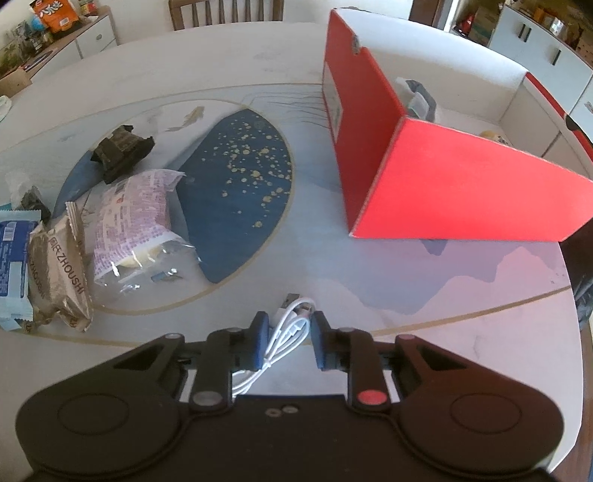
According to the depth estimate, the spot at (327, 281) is 188 millimeters from the camera.
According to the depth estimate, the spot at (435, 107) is 232 millimeters from the camera.
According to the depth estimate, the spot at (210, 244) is 196 millimeters from the camera.
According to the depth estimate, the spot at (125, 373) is 56 millimeters from the camera.
